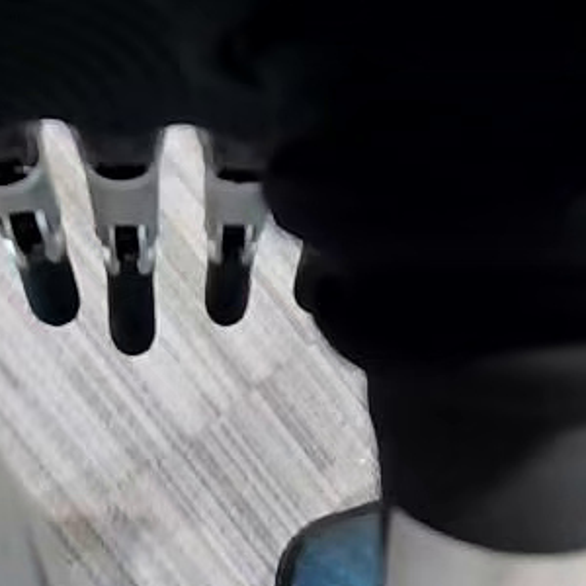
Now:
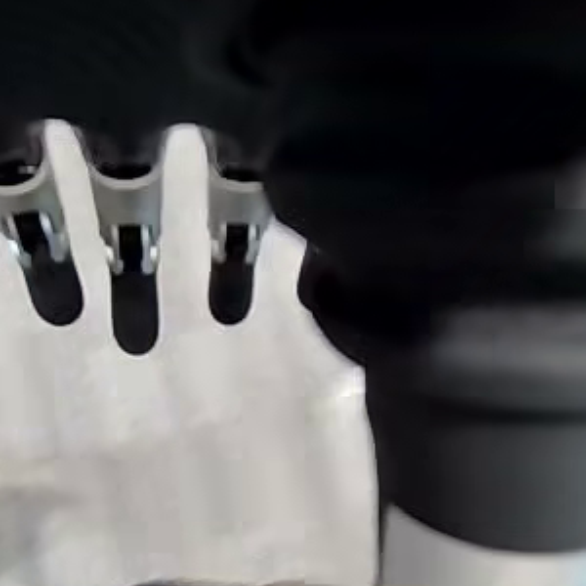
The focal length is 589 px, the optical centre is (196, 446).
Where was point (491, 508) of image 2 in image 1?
on the gripper
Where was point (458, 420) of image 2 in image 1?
on the gripper
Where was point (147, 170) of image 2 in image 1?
on the gripper
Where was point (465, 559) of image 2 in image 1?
on the gripper
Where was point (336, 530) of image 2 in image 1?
hidden
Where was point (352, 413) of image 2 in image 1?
hidden
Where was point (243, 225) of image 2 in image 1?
on the gripper
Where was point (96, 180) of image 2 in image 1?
on the gripper
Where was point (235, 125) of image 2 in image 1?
on the gripper
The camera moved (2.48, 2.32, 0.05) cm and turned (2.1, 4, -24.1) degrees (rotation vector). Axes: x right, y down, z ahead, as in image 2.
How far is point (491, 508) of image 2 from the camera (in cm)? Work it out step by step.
In image 1: it moves with the camera, so can't triangulate
Depth by eye ≈ 5.9 cm
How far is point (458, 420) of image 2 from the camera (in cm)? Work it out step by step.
In image 1: it moves with the camera, so can't triangulate
Depth by eye ≈ 5.6 cm
